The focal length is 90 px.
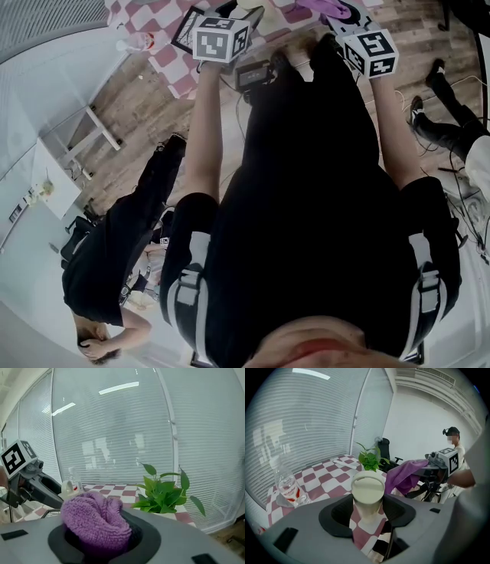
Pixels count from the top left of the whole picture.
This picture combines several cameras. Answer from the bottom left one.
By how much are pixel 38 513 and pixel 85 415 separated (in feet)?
2.658

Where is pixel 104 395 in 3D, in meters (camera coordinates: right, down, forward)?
(-0.131, -0.587, 0.581)

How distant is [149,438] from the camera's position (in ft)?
2.030

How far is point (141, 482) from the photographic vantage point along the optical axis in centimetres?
69.0

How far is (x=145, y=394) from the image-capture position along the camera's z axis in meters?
0.542

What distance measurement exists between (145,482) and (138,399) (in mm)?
623

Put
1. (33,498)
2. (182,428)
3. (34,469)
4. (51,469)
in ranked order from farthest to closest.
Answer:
(51,469), (182,428), (34,469), (33,498)

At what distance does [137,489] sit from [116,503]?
0.523m

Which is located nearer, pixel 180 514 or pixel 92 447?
pixel 180 514

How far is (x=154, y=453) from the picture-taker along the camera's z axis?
0.637 m

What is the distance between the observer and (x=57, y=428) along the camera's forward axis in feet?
2.292

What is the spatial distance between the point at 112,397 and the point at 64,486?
0.724 metres

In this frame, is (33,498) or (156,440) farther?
(156,440)

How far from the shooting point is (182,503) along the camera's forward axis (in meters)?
0.243

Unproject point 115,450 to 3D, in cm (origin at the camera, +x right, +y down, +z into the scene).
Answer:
(-5.8, -12.5, 67.5)

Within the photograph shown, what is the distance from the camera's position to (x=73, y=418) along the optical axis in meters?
0.658

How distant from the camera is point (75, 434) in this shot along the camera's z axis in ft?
2.262

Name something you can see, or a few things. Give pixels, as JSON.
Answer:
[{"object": "bunched purple cloth", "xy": [95, 525]}]
